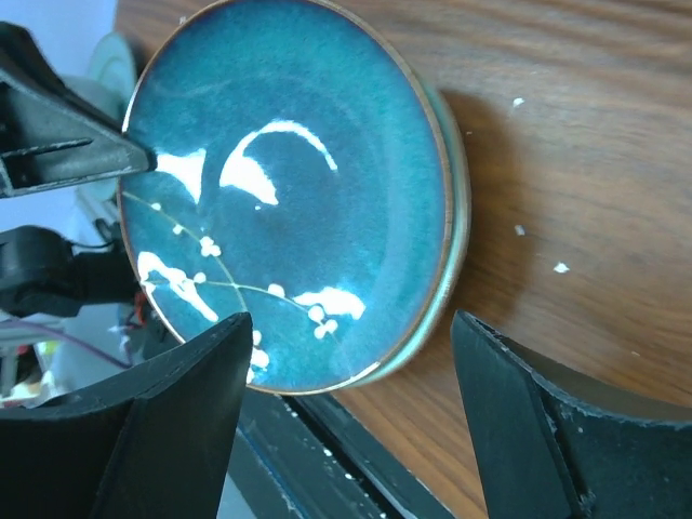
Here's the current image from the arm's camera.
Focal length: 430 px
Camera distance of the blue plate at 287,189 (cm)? 25.1
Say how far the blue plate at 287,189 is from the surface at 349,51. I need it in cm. 8.4
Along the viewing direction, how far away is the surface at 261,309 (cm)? 26.3
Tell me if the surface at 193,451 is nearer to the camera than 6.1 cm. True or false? False.
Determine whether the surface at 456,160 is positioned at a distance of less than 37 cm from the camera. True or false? True.
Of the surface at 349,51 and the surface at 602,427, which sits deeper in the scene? surface at 349,51
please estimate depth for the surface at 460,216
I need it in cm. 18.8
